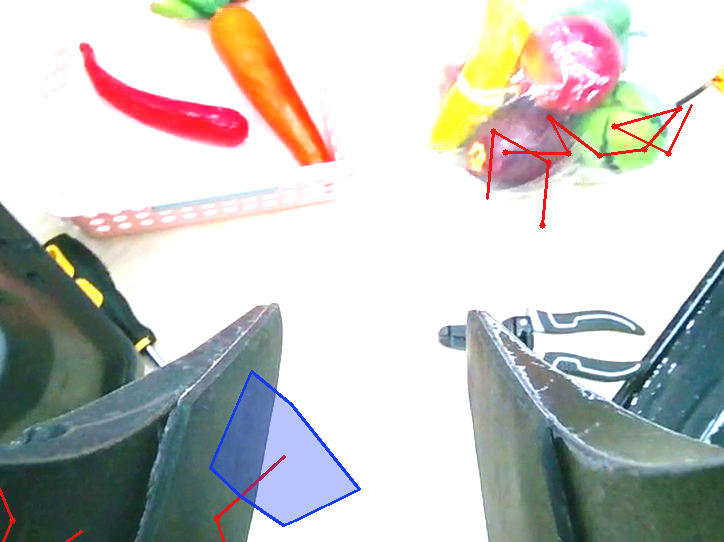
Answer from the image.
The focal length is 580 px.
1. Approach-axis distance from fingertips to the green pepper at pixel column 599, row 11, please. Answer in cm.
36.6 cm
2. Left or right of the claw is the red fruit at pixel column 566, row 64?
right
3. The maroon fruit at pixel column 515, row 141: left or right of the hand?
right
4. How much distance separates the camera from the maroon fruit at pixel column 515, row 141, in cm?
45.5 cm
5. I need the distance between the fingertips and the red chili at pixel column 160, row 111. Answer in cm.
36.3 cm
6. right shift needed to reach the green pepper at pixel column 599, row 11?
yes
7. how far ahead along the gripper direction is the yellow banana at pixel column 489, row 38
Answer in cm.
32.7 cm
